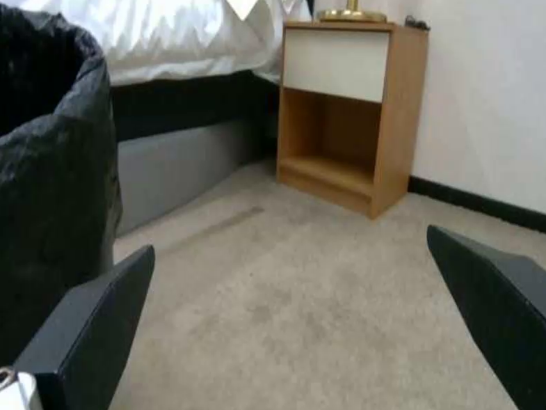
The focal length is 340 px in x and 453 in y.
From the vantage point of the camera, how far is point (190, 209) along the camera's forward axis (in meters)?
1.065

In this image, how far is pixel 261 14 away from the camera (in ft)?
3.256

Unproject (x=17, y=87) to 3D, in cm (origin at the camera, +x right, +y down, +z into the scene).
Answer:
(-26.1, -9.0, 34.0)

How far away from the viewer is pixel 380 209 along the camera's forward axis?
1.121 metres

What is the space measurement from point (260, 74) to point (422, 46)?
54.0 centimetres

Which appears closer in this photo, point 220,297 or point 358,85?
point 220,297

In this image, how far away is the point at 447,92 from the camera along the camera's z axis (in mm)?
1179

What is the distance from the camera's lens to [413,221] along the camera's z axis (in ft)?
3.588

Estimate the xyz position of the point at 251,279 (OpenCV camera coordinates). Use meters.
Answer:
(-0.050, 0.128, 0.783)

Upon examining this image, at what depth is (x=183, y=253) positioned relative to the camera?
853 mm

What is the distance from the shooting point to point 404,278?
82.3 centimetres

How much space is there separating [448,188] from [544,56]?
391mm

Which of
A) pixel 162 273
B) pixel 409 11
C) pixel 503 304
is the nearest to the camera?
pixel 503 304

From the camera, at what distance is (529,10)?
100.7 centimetres

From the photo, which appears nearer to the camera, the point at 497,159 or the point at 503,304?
the point at 503,304

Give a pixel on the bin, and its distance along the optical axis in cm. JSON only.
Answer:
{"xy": [7, 189], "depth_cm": 24.7}

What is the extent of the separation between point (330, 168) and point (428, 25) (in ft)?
1.619

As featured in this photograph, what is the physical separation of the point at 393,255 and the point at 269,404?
0.528 m
